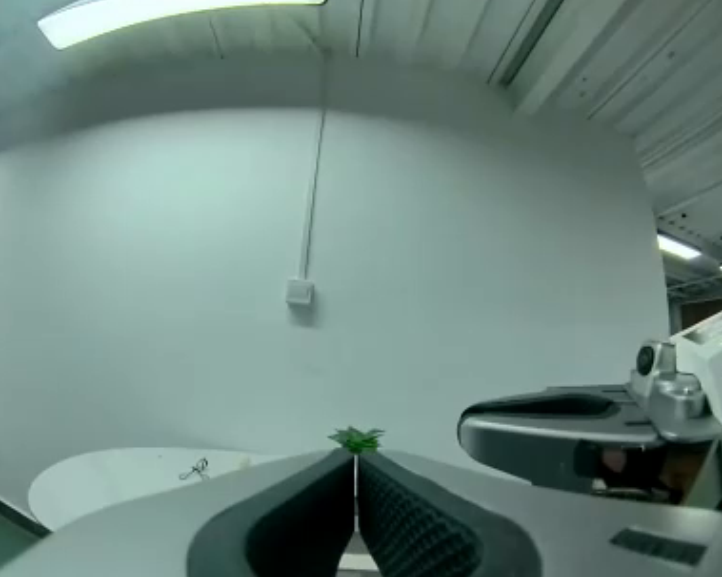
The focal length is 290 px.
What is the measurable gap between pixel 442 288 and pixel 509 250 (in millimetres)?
358

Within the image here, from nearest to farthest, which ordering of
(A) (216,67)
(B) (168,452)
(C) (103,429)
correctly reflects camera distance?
(B) (168,452)
(C) (103,429)
(A) (216,67)

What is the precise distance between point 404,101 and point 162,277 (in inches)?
51.63

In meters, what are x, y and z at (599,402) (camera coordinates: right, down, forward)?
(0.146, 0.067, 0.139)

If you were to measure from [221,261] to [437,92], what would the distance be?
128.8cm

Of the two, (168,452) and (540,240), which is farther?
(540,240)

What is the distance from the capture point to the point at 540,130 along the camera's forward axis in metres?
1.309

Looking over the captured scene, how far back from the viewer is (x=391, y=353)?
3.302ft

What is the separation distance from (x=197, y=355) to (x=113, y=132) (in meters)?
1.250

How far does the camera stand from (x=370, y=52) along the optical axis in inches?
49.69

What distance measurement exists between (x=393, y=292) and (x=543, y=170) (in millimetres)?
1010

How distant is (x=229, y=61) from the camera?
1.223m

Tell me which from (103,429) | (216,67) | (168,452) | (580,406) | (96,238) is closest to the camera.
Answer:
(580,406)

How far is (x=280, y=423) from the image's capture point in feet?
3.015

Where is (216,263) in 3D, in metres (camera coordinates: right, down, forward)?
(-0.542, -0.098, 1.010)

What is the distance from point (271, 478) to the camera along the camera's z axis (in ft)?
0.261

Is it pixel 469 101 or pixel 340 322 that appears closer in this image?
pixel 340 322

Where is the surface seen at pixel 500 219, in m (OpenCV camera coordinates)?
(0.595, -0.299, 1.163)

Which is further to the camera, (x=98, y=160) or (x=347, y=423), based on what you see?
(x=98, y=160)

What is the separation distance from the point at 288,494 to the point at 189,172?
4.430 feet

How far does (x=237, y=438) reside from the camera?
0.890m

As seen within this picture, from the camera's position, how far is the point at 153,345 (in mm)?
923

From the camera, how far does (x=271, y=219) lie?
3.490 ft
